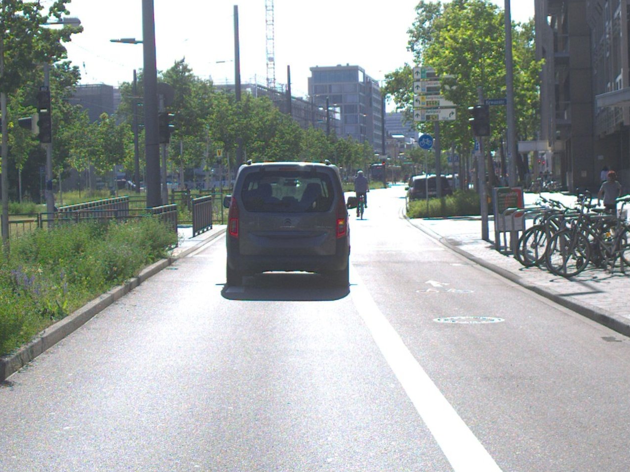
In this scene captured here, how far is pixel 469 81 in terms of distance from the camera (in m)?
65.8

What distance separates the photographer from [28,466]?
9.08 m

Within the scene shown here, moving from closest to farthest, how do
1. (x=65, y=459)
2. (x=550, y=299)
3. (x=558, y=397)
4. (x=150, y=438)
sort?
(x=65, y=459)
(x=150, y=438)
(x=558, y=397)
(x=550, y=299)

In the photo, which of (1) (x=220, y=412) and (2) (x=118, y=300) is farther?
(2) (x=118, y=300)

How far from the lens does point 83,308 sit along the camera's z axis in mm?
17978

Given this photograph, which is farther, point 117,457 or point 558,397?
point 558,397

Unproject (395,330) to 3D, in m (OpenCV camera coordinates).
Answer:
(0.83, 0.97, 17.57)

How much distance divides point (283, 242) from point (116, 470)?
14.5 meters

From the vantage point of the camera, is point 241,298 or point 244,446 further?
point 241,298

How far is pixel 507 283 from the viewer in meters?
24.9

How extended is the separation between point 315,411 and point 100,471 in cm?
261

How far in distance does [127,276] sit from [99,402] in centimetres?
1168

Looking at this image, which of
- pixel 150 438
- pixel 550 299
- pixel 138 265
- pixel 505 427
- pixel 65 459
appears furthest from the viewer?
pixel 138 265

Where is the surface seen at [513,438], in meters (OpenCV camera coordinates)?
(1.21, 1.23, 10.41)

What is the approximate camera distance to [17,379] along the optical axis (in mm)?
12717

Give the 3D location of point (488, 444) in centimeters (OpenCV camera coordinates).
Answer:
(103, 123, 1013)

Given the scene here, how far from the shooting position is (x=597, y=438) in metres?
10.4

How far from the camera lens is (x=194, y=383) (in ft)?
42.1

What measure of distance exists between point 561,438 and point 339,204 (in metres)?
13.6

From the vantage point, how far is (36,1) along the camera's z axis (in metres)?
23.6

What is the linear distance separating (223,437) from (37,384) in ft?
9.31

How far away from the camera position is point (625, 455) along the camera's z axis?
32.1 feet

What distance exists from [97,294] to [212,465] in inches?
457
